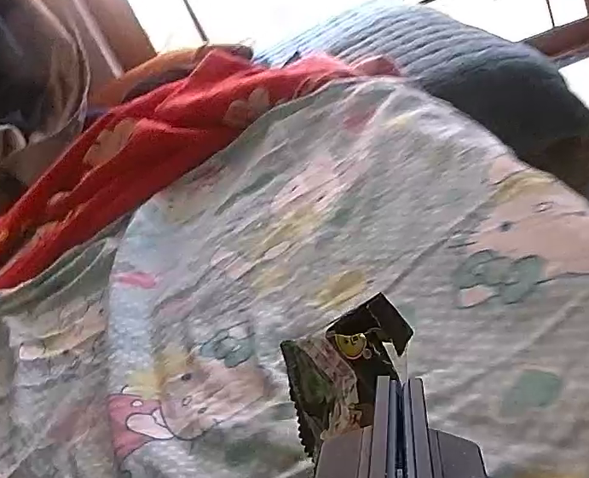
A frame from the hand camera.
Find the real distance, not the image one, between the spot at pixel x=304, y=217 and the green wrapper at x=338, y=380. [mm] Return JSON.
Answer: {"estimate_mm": 228}
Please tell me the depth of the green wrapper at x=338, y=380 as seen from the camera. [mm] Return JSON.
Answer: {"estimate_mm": 139}
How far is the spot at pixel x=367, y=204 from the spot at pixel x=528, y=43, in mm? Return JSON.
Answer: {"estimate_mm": 1747}
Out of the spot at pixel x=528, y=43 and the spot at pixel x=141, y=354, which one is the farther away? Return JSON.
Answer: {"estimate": "spot at pixel x=528, y=43"}
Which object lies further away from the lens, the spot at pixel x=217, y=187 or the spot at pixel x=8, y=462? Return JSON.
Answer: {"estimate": "spot at pixel x=217, y=187"}
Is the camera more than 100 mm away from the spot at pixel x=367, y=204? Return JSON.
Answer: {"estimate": true}
